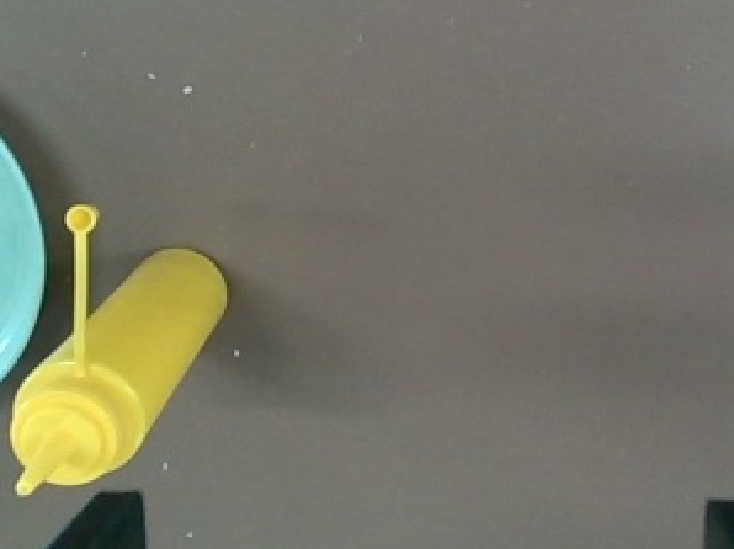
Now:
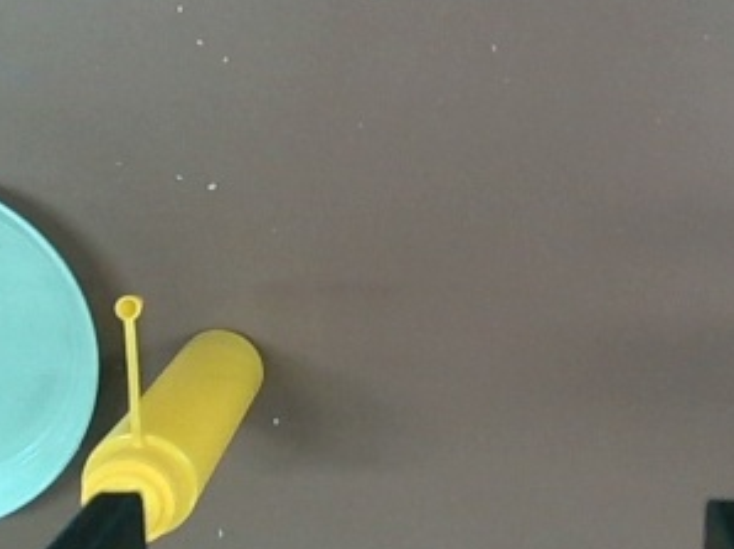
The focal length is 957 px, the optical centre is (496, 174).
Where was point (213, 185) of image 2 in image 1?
[188, 88]
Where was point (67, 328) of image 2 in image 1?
[12, 230]
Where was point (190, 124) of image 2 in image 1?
[168, 16]
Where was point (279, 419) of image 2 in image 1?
[240, 351]
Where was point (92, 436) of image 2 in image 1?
[31, 354]
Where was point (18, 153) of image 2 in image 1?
out of view
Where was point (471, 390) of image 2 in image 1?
[452, 339]
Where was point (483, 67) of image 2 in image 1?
out of view
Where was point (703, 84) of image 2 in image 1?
out of view
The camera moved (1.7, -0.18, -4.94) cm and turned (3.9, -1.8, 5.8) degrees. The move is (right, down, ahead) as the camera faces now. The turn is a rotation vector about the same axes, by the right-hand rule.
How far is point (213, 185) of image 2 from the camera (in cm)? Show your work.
Match in image 1: (188, 88)
Lens distortion: small
Corrected for the turn = (188, 88) rotated by (-3.9, 1.8, -5.8) degrees = (218, 183)
Parallax in x = 218 - 213 = 5 px, too small to triangulate
Estimated depth ≈ 51.3 cm
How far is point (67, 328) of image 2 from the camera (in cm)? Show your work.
Match in image 1: (12, 230)
Lens distortion: small
Corrected for the turn = (12, 230) rotated by (-3.9, 1.8, -5.8) degrees = (57, 341)
Parallax in y = 341 - 328 = 13 px
Pixels from centre = 341 - 174 = 167 px
Depth = (focal length · move down - pixels from centre · move ahead) / parallax = (957 · (-0.18) - 167 · (-4.94)) / 13 = (-172.26 - (-824.98)) / 13 = 652.72 / 13 = 50.2 cm
